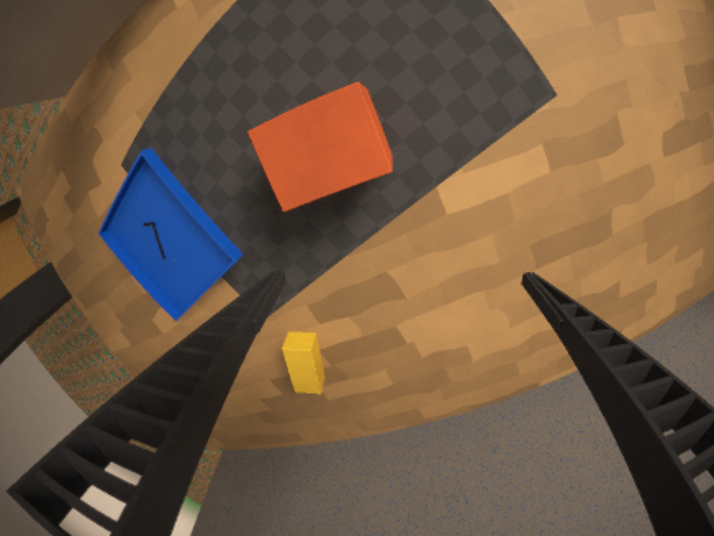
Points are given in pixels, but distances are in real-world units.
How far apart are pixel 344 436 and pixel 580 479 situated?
0.417 m

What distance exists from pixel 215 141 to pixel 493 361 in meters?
0.465

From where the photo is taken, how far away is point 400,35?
24.4cm

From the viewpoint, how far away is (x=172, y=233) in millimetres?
371

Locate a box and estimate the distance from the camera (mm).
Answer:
(323, 146), 223 mm

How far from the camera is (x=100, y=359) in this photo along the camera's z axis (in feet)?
6.452

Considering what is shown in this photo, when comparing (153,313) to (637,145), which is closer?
(637,145)

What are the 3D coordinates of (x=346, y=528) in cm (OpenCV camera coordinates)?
(-2.4, 44.7, 42.1)

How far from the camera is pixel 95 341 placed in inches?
73.10

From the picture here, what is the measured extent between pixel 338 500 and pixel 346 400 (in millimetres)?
212

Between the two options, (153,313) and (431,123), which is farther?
(153,313)

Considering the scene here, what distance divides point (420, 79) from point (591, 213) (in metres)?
0.254

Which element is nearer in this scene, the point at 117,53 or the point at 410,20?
the point at 410,20

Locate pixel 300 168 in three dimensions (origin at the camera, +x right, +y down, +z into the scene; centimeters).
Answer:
(-4.4, -7.6, 23.2)

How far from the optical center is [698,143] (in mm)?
228

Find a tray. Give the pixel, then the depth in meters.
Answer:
[174, 233], 0.371 meters

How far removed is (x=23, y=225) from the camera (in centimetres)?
144.2

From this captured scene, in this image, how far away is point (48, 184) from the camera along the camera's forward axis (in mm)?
361

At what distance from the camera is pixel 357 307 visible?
1.303ft
